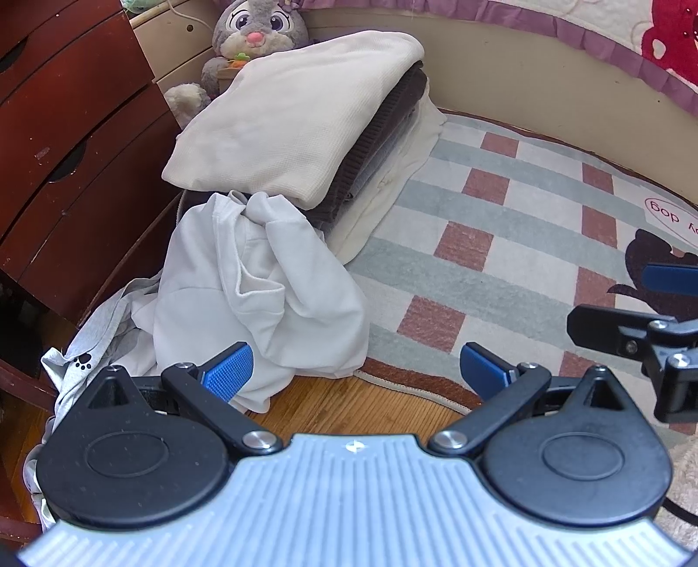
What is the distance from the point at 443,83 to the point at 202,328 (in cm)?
66.4

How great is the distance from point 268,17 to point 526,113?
0.619 m

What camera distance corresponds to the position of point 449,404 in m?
0.350

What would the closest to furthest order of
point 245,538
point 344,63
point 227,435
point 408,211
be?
point 245,538, point 227,435, point 344,63, point 408,211

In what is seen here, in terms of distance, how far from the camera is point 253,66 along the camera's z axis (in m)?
0.411

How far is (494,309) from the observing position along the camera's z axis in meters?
0.421

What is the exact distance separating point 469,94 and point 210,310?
25.47 inches

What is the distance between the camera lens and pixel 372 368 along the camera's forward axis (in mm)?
400

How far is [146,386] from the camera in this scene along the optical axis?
8.3cm

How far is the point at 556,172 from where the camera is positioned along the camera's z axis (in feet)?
1.700

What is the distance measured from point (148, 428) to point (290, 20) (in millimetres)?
779

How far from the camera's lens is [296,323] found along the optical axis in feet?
1.125

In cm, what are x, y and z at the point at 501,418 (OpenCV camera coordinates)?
(3.5, 3.3, 6.6)

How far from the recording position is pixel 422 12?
0.481 m

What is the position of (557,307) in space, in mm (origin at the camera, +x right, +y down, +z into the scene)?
(300, 42, 405)

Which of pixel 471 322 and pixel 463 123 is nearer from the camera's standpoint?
pixel 471 322

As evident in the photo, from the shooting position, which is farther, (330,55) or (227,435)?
(330,55)

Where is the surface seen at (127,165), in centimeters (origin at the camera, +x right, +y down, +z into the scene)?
(-33.8, -17.2, 37.8)

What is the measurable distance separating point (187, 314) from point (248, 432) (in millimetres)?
300

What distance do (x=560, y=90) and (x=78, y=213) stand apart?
840mm

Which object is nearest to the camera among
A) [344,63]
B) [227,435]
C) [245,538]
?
[245,538]

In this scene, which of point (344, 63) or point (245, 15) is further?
point (245, 15)

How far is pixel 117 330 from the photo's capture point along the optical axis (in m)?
0.377
